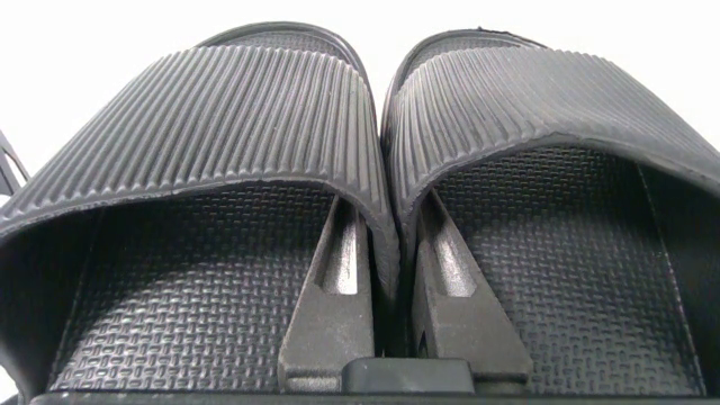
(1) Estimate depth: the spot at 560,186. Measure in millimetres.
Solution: 116mm.
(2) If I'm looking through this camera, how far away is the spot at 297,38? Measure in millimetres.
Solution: 152mm.
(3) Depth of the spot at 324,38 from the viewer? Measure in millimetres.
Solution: 153mm.
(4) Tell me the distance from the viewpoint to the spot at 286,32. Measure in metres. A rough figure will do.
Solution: 0.15m.
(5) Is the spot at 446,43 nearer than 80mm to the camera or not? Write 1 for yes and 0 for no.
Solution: 0
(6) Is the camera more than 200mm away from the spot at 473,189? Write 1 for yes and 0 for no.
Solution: 0
